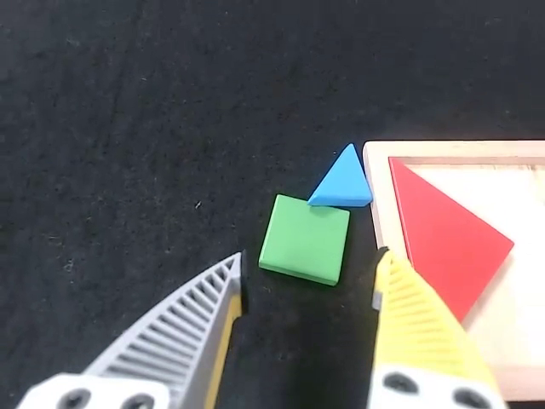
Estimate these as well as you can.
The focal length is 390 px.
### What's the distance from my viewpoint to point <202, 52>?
approximately 9 in

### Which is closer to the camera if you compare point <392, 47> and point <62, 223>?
point <62, 223>

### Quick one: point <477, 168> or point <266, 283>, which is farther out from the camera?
point <477, 168>

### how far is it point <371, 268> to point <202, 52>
approximately 6 in

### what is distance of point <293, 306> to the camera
approximately 7 in

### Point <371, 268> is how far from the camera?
approximately 7 in

